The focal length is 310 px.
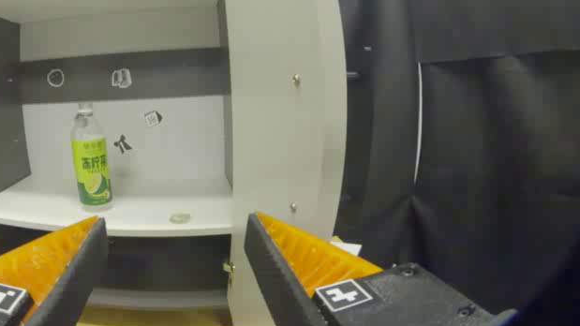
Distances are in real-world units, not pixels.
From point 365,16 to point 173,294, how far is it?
112.3 centimetres

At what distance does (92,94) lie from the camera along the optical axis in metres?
0.50

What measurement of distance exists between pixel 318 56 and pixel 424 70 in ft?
3.54

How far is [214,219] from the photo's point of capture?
17.85 inches

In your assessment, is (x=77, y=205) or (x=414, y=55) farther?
(x=414, y=55)

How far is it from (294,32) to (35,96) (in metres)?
0.61

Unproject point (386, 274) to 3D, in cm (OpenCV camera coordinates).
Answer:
(3.8, 4.4, 9.5)

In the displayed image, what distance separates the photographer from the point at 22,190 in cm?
41.1

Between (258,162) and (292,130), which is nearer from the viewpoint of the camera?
(292,130)

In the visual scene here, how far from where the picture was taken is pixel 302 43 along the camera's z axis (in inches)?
6.85

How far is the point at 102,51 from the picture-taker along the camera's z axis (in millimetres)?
477

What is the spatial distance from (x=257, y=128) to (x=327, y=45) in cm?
16.6

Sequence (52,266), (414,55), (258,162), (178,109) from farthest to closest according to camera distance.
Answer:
(414,55) > (178,109) > (258,162) > (52,266)

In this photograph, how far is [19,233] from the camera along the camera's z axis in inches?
17.32

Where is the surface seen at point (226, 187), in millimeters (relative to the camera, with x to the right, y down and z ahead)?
(-121, 56, 580)

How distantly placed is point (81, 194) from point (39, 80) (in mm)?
323

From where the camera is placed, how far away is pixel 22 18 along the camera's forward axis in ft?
1.18

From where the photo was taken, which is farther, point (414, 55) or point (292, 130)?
point (414, 55)

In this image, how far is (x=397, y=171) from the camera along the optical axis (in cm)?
115.8

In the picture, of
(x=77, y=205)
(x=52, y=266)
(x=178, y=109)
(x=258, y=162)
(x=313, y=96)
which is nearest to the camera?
(x=52, y=266)

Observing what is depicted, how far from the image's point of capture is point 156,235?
0.40 meters

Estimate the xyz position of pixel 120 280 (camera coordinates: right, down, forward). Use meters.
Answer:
(-0.319, 0.306, 0.527)

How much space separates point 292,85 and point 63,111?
550 millimetres
